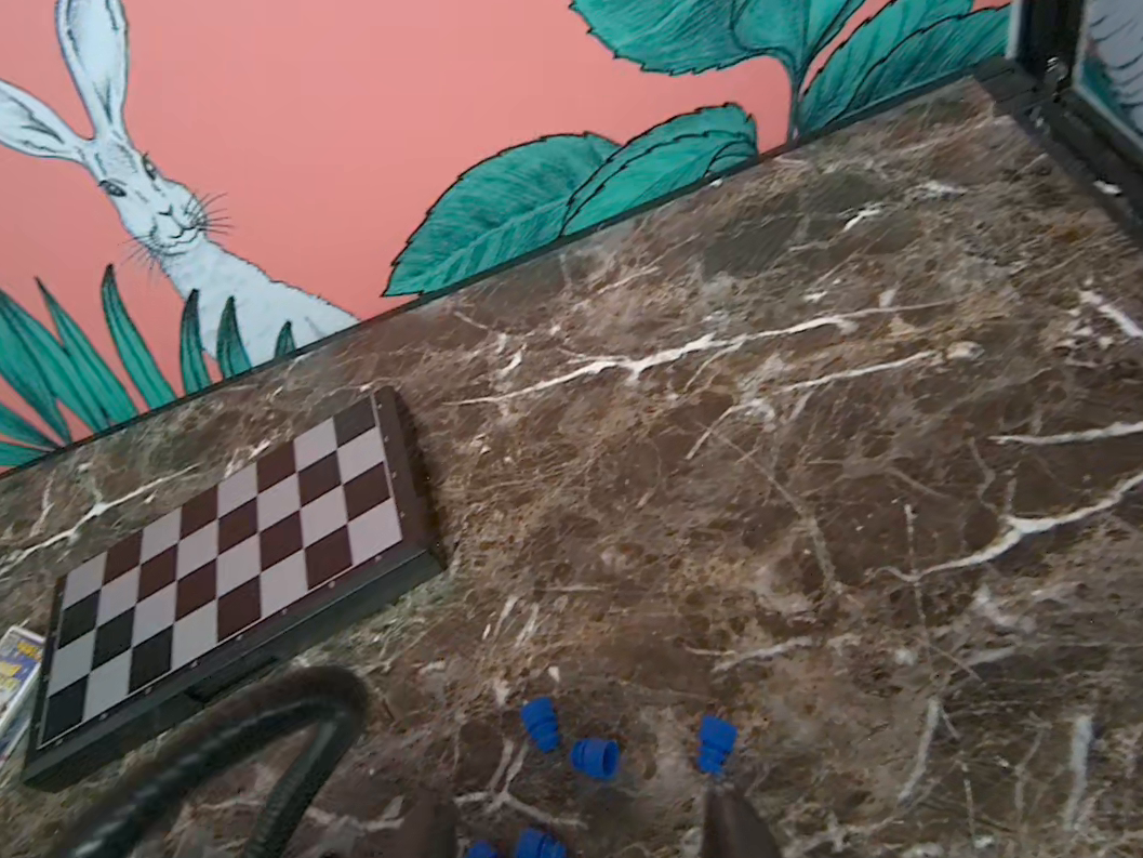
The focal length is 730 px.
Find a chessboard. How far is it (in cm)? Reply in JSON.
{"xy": [300, 544], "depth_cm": 46.2}
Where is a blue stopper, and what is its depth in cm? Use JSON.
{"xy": [595, 756], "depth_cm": 33.6}
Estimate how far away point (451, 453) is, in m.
0.501
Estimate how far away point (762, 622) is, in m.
0.359
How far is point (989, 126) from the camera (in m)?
0.496
